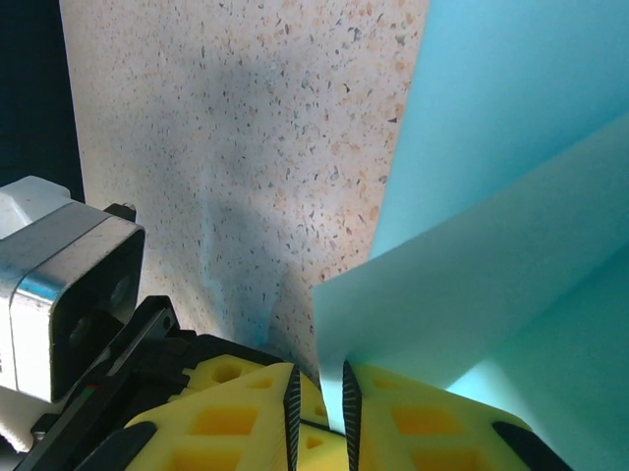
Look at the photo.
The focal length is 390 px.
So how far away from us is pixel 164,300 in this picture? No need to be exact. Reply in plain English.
It's roughly 181 millimeters from the lens.
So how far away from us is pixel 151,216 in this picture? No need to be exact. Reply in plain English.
It's roughly 299 millimeters from the lens.
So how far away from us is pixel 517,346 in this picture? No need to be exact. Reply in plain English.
It's roughly 88 millimeters from the lens.
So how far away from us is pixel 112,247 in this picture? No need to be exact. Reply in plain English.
It's roughly 105 millimeters from the lens.
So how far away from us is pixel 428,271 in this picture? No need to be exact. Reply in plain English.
It's roughly 75 millimeters from the lens.
